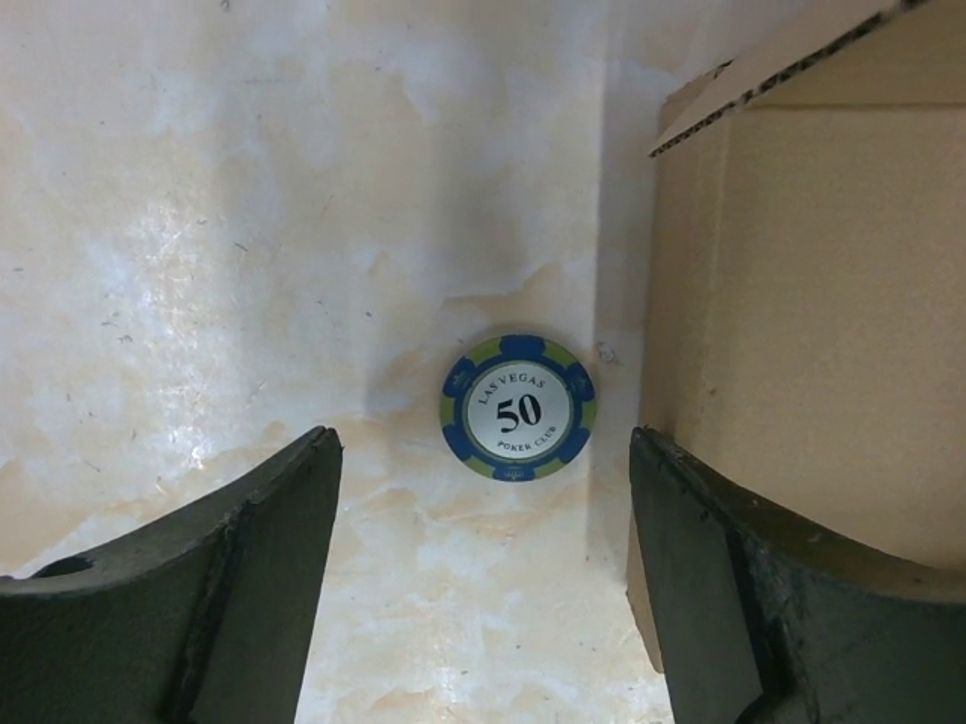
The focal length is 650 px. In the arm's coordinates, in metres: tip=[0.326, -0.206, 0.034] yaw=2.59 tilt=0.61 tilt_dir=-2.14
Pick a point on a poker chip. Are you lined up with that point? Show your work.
Poker chip: at (518, 408)
Going straight down, the gripper lands at: (481, 418)
Error right in the picture ≈ 0.009 m
Error up in the picture ≈ 0.002 m
Picture right, in the arm's axes = (cos(yaw), sin(yaw)) = (cos(2.59), sin(2.59)) = (-0.852, 0.524)
Picture up, in the arm's axes = (-sin(yaw), cos(yaw)) = (-0.524, -0.852)
Move = error right × picture right + error up × picture up = 0.009 × (-0.852, 0.524) + 0.002 × (-0.524, -0.852) = (-0.009, 0.003) m
Target = tip + move = (0.326, -0.206) + (-0.009, 0.003) = (0.317, -0.203) m
Length of the move = √((-0.009)² + 0.003²) = 0.009 m
Lined up (within 0.02 m)? 0.009 < 0.02, so yes
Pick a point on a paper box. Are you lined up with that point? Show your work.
Paper box: at (891, 331)
Going straight down, the gripper lands at: (481, 418)
Error right in the picture ≈ 0.102 m
Error up in the picture ≈ 0.023 m
Picture right, in the arm's axes = (cos(yaw), sin(yaw)) = (cos(2.59), sin(2.59)) = (-0.852, 0.524)
Picture up, in the arm's axes = (-sin(yaw), cos(yaw)) = (-0.524, -0.852)
Move = error right × picture right + error up × picture up = 0.102 × (-0.852, 0.524) + 0.023 × (-0.524, -0.852) = (-0.099, 0.034) m
Target = tip + move = (0.326, -0.206) + (-0.099, 0.034) = (0.227, -0.172) m
Length of the move = √((-0.099)² + 0.034²) = 0.105 m
Lined up (within 0.02 m)? 0.105 ≥ 0.02, so no
